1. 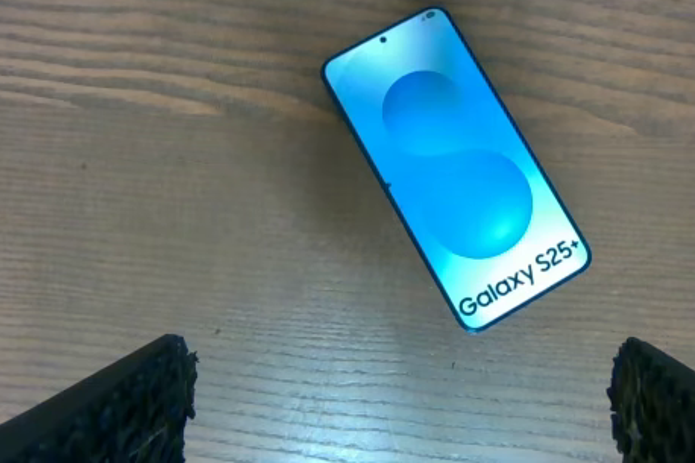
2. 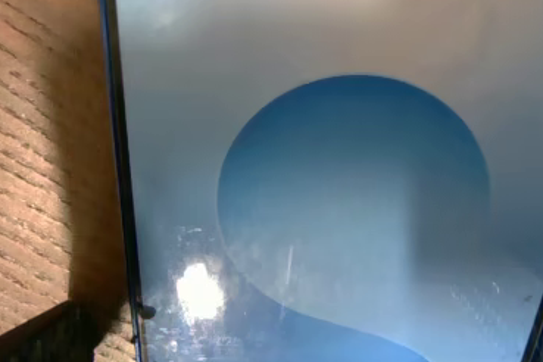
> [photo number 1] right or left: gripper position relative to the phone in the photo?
Left
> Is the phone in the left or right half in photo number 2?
Right
